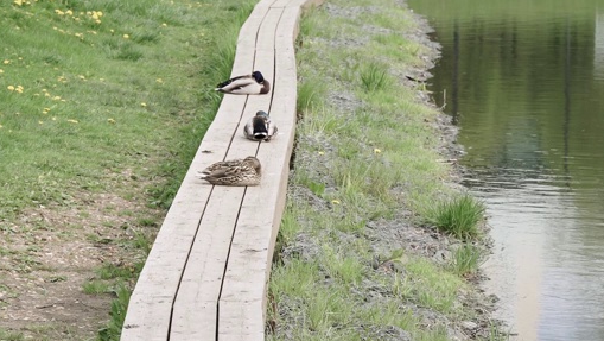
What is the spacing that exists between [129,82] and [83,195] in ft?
14.8

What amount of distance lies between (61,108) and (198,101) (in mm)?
2122

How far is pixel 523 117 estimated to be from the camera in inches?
697

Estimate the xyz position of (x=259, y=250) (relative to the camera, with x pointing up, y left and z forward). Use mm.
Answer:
(-473, 254, 7579)

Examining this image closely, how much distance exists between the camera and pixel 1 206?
9.75 metres

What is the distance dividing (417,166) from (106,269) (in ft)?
18.7

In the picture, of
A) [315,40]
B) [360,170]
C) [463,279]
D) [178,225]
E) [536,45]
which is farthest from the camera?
[536,45]

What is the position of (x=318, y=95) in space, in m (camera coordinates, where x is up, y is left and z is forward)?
(0.86, -0.19, 14.66)

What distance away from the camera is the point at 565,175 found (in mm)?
14279

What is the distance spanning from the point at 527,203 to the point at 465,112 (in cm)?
521

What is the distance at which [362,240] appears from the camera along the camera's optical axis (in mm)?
10434

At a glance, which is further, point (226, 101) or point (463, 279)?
point (226, 101)

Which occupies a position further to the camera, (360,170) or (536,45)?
(536,45)

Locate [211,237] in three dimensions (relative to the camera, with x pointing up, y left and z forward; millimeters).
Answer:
(-410, 556, 7861)

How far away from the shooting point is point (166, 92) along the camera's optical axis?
14.9 m

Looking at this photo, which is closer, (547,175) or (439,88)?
(547,175)

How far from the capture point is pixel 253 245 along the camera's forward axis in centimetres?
769

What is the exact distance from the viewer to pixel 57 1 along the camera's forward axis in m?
17.5

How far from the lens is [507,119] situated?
17.5m

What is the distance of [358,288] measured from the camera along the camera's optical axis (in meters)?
9.20

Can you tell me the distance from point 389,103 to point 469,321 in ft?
25.3

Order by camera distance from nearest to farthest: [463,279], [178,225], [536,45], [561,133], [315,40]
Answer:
[178,225] → [463,279] → [561,133] → [315,40] → [536,45]

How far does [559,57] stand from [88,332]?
16615mm
